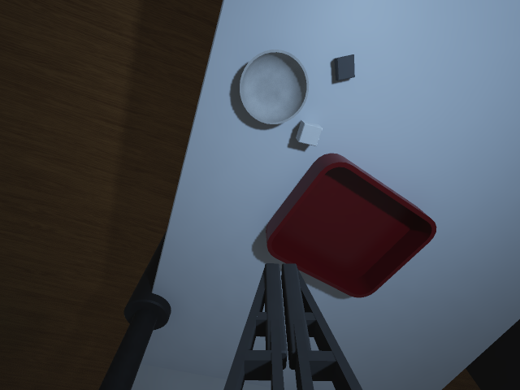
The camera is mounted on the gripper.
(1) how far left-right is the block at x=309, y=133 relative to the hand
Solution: Right: 5.9 centimeters
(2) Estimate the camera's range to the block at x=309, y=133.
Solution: 37.4 centimeters
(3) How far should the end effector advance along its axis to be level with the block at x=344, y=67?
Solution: 29.5 centimeters
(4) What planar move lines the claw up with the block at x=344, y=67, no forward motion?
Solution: Right: 10.3 centimeters, then up: 8.2 centimeters
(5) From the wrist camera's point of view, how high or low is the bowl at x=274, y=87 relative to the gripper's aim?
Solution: Up: 5.7 centimeters
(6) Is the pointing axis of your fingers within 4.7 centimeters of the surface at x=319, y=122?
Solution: No
